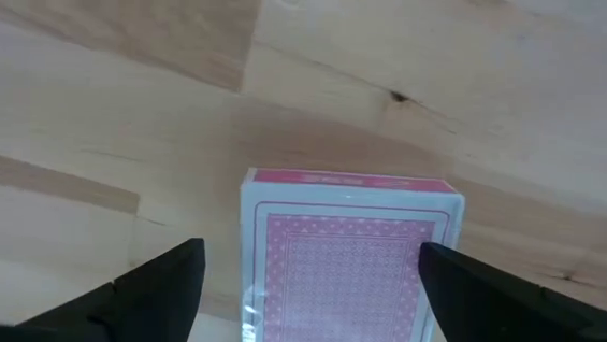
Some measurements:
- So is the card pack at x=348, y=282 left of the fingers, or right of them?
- Right
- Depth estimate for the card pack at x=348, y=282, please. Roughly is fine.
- Roughly 4 in
